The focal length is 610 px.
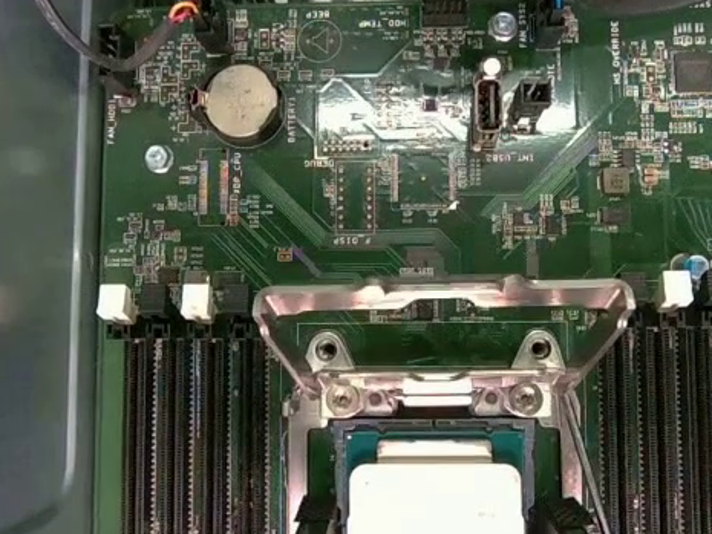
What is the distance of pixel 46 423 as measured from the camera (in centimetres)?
15.0

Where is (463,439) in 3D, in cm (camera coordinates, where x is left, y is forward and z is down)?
(-2.7, 15.1, 4.4)

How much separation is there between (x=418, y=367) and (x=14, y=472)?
96 millimetres

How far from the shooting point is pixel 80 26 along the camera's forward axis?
165 mm

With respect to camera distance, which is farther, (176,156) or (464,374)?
(176,156)

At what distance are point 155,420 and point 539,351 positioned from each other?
0.336 ft

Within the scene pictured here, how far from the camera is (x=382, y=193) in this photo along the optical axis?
164 mm

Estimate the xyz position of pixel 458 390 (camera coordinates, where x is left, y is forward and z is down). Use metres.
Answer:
(-0.026, 0.152, 0.032)

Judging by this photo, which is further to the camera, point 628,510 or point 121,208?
point 121,208

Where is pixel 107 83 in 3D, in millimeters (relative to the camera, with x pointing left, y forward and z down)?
(66, 168, -49)

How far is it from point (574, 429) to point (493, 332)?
0.03 meters

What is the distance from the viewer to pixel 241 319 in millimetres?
159

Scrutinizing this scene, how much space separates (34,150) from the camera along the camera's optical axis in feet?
0.48

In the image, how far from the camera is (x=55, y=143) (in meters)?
0.16

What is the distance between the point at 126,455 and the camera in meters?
0.16

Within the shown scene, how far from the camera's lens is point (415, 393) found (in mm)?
153

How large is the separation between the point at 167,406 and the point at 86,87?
88 mm

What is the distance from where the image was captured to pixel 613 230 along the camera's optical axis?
15.7 cm

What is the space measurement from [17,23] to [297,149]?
0.07 metres
